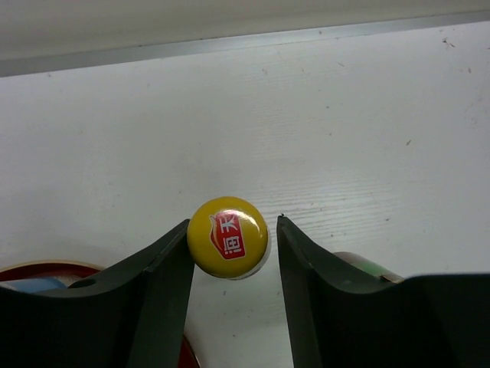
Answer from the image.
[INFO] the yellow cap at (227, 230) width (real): 3.3 cm
